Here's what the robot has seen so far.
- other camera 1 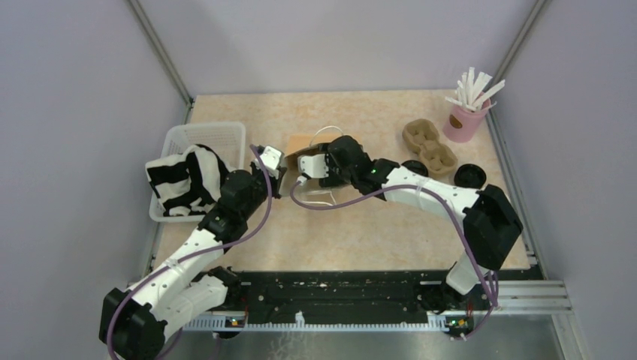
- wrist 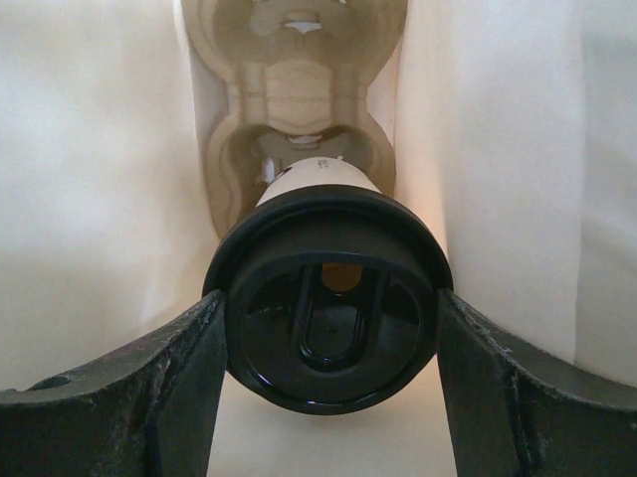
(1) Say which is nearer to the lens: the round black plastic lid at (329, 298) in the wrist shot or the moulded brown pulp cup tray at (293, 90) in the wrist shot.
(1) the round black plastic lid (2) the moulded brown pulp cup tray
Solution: 1
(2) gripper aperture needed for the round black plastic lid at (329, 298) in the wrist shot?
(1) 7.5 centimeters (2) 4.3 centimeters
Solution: 1
